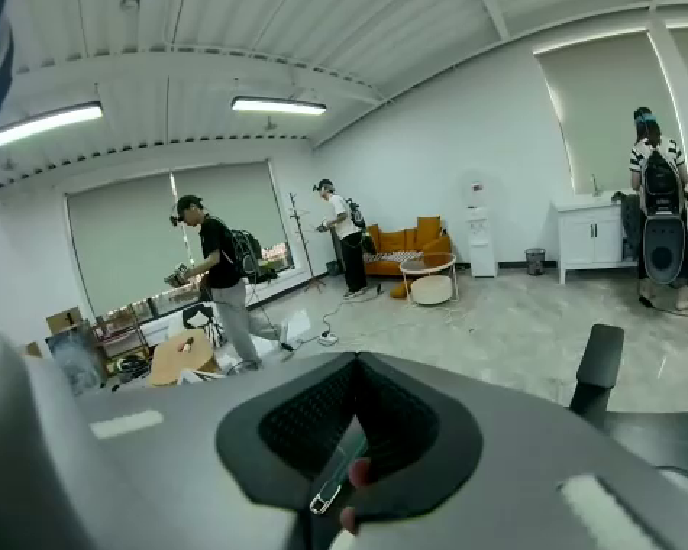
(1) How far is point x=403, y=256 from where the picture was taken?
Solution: Approximately 2.802 m.
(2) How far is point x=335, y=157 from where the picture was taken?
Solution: Approximately 3.576 m.
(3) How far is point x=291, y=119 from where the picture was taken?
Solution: Approximately 2.790 m.
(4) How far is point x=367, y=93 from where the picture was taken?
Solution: Approximately 2.242 m.
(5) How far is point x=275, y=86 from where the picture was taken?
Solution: Approximately 1.874 m.
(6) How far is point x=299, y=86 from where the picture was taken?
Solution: Approximately 1.713 m.
